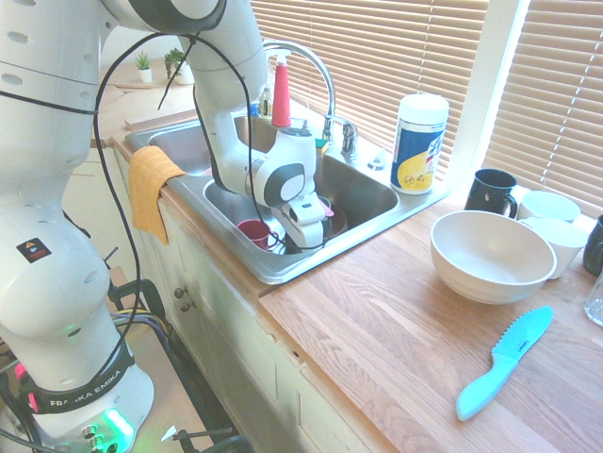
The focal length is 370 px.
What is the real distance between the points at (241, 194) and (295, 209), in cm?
11.7
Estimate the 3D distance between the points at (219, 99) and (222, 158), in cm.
18.2
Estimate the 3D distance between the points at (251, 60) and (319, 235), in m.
0.39
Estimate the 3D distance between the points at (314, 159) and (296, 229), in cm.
16.2
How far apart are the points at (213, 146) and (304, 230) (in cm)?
24.5
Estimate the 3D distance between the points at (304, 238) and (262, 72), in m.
0.35
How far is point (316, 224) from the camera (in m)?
0.79
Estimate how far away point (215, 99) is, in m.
0.54
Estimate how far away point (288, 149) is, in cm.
70.3
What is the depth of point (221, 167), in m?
0.71
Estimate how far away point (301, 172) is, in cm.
70.6
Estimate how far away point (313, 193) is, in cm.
80.3
